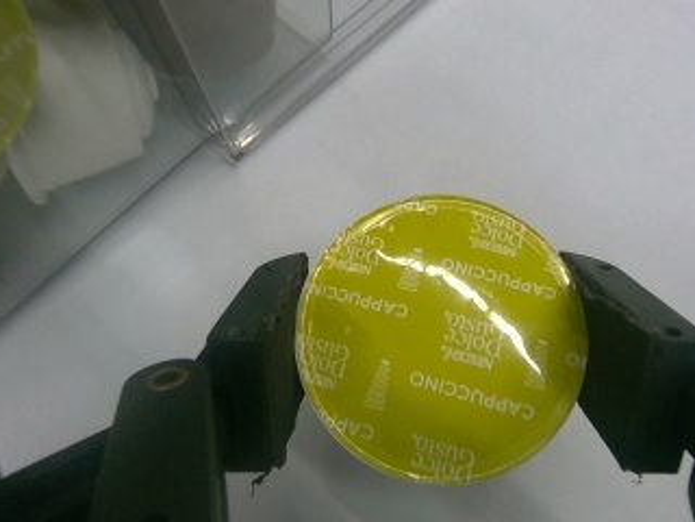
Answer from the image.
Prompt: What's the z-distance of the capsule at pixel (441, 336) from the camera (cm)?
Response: 7 cm

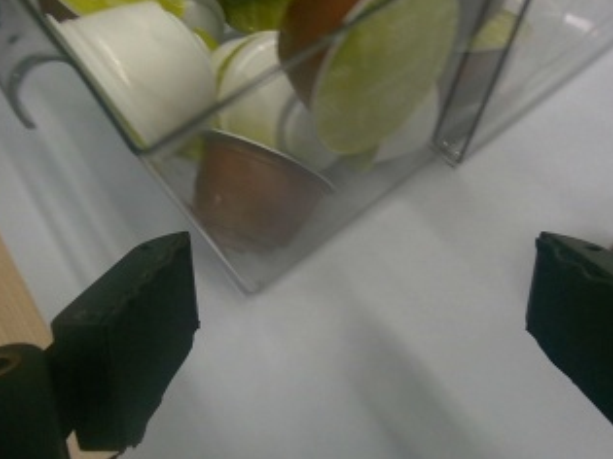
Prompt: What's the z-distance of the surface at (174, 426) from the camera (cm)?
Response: 15 cm

